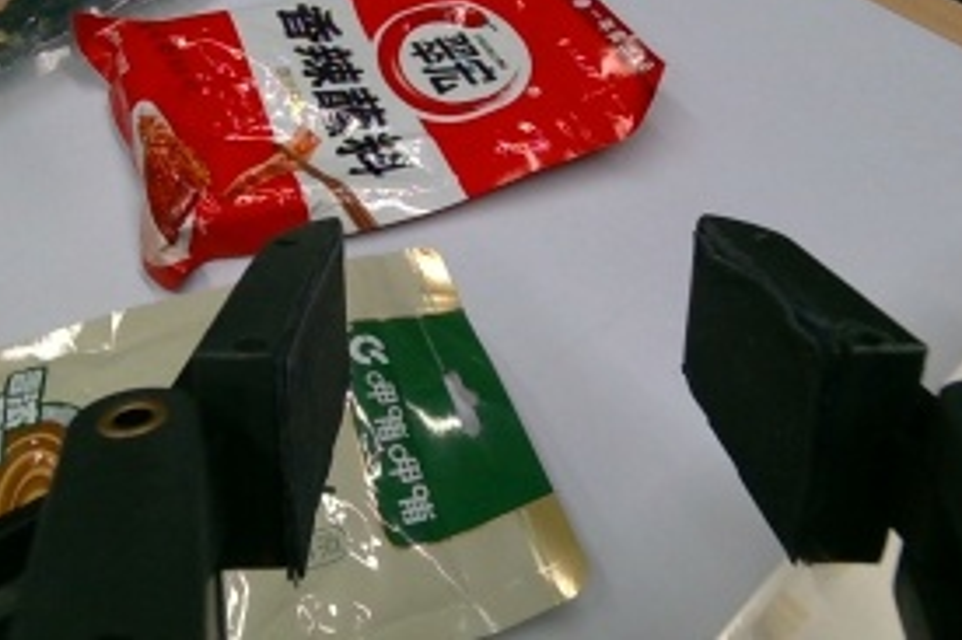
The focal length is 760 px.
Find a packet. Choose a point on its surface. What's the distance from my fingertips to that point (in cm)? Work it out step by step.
Where the fingertips would meet: at (514, 265), depth ≈ 11.2 cm
Packet: at (365, 103), depth ≈ 31.8 cm
Forward = object depth - fingertip depth = 31.8 - 11.2 = 20.6 cm
Right of the fingertips ≈ -4.6 cm
Down from the fingertips ≈ -5.6 cm
Total distance = √(forward² + right² + down²) = √(20.6² + (-4.6)² + (-5.6)²) = 21.8 cm
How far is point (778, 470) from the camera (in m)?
0.078
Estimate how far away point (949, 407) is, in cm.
6.6
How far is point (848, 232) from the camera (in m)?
0.289
